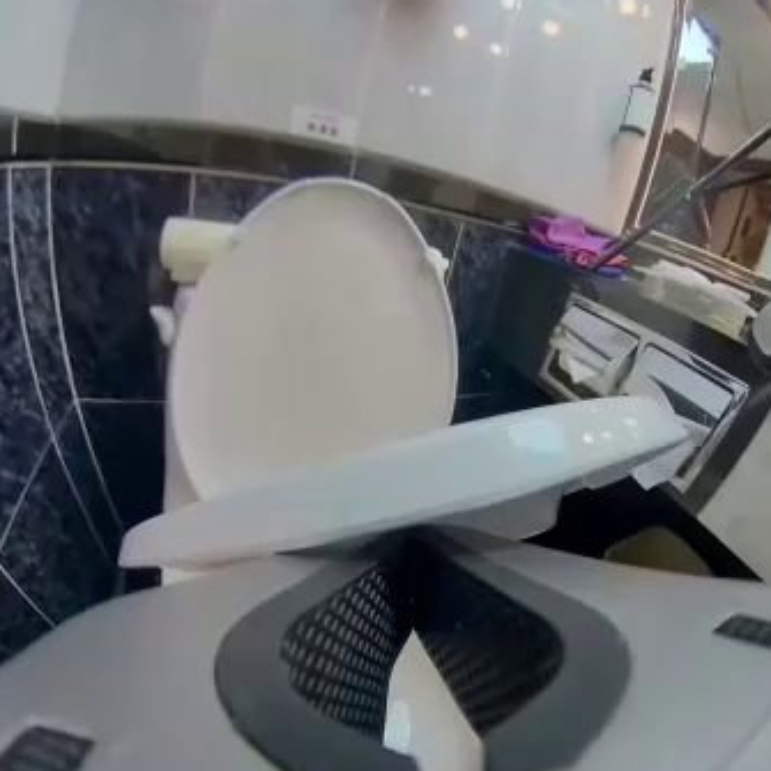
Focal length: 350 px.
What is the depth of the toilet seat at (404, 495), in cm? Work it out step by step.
True size ≈ 2.2 cm
Edge pixels: (393, 442), (411, 526)
Size in the image = √((411 - 393)² + (526 - 442)²) = 86 px
Distance = focal length × true size / size in the image = 350 × 2.2 / 86 = 9.0 cm
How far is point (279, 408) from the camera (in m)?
0.392
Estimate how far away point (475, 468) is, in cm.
8.6
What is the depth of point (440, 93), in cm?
50.6
